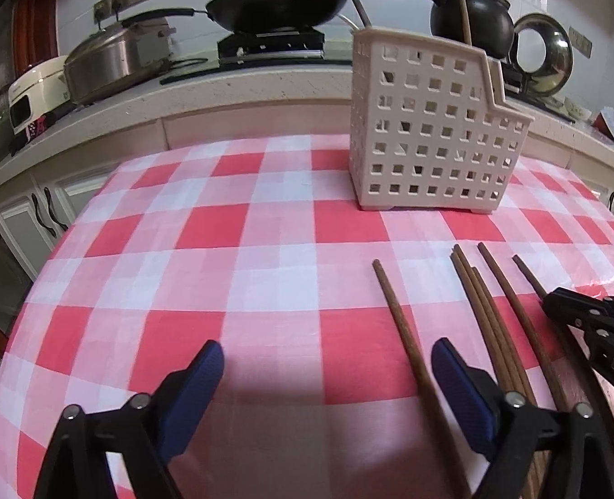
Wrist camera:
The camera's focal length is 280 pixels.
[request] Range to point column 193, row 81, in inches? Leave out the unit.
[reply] 12.4
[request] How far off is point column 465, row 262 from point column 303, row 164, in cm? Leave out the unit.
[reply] 19.7
